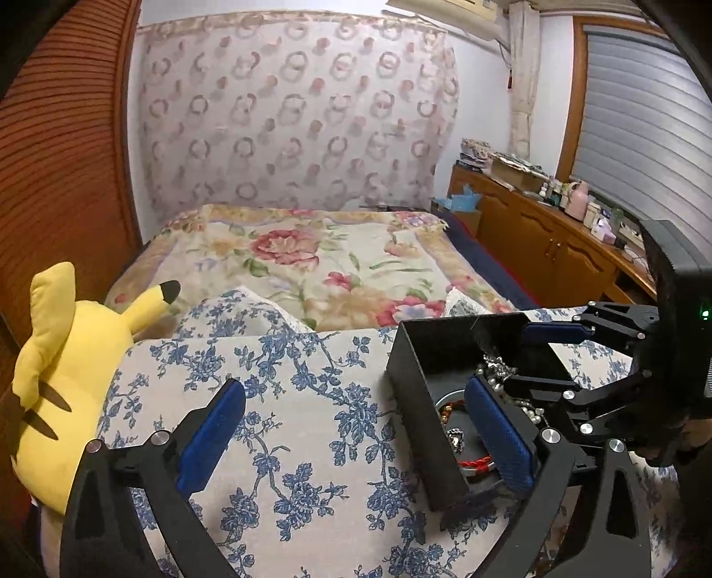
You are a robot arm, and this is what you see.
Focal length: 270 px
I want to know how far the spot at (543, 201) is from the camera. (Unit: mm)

around 1356 mm

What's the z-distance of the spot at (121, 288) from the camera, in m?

around 0.595 m

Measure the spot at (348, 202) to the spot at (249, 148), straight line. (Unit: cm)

around 84.2 cm

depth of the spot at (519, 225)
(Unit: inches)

around 55.5 in

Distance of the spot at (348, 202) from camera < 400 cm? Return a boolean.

true

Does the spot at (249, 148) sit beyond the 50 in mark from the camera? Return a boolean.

true

